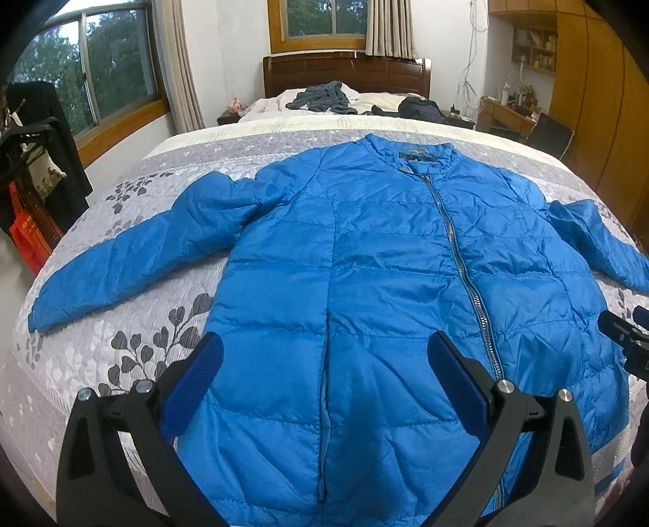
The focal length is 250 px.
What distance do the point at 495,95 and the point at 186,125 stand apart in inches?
127.50

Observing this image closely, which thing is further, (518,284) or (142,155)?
(142,155)

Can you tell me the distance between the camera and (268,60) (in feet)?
6.26

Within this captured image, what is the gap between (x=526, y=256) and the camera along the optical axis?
0.21 m

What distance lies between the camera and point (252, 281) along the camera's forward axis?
204 mm

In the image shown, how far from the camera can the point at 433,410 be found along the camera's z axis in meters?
0.13

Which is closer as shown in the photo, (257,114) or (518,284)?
(518,284)

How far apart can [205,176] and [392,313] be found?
11.67 inches

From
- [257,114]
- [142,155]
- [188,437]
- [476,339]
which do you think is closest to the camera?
[188,437]

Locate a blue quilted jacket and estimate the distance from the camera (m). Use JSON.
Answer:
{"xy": [365, 264], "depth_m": 0.218}

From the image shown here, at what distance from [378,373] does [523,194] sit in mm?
381

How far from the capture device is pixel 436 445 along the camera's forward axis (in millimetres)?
115

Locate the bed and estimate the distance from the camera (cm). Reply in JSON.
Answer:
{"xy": [134, 332], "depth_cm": 18.2}

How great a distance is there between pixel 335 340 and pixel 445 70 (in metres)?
3.20

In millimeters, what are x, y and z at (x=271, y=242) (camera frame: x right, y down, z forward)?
(-54, -25, 235)

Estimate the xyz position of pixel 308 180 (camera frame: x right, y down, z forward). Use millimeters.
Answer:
(-26, -117, 319)

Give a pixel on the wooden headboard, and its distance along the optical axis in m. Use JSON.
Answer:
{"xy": [345, 70], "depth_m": 2.034}

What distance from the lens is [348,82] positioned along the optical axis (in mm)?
2123

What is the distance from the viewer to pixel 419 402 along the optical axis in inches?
5.36

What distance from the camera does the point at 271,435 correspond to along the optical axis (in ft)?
0.41
